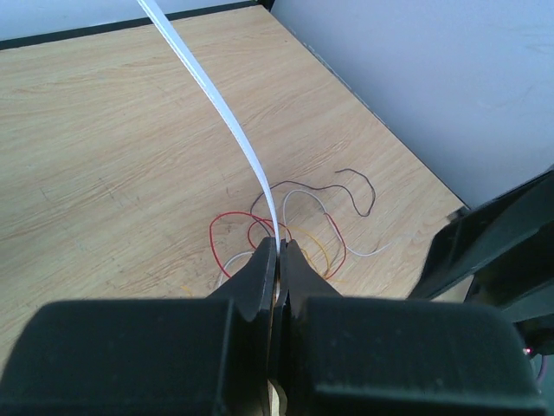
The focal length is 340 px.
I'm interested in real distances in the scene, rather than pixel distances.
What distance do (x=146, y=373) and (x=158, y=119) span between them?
0.505m

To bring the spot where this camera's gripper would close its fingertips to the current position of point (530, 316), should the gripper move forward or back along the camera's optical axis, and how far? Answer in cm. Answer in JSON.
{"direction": "forward", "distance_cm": 5.1}

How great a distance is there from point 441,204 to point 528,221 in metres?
0.494

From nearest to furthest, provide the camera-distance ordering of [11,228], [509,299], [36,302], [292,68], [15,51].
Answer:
[509,299] < [36,302] < [11,228] < [15,51] < [292,68]

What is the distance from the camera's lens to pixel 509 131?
2.121ft

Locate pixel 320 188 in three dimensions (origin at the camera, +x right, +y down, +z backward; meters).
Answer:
(0.071, -0.033, -0.552)

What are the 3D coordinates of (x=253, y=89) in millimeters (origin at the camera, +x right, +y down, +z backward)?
(-43, -213, -605)

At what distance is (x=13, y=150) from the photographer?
38.0 centimetres

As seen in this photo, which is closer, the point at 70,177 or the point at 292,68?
the point at 70,177

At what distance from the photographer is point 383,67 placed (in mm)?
735

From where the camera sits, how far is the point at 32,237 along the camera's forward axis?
34.5 centimetres

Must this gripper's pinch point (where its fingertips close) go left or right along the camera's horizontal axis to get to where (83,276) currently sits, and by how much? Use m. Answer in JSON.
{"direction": "left", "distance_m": 0.194}

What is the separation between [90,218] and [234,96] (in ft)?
1.028

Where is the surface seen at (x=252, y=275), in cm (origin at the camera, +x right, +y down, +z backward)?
(-0.7, 1.9, -9.8)

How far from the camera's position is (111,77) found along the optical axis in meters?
0.488

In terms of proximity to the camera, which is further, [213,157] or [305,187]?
[305,187]

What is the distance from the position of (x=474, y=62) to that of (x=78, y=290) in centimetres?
73.0

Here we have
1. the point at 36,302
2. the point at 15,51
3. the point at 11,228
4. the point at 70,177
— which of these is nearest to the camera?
the point at 36,302

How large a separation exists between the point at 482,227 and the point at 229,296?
210 millimetres

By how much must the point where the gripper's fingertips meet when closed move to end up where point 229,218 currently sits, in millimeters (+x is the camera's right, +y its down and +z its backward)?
(-57, -5, -304)

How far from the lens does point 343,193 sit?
1.860 feet

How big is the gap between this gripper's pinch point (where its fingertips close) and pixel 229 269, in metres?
0.279

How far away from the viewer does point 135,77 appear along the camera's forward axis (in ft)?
1.664

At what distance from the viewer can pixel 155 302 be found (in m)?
0.035

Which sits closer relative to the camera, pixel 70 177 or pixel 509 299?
pixel 509 299

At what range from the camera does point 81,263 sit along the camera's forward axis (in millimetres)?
353

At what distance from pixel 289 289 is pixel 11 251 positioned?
36.2 cm
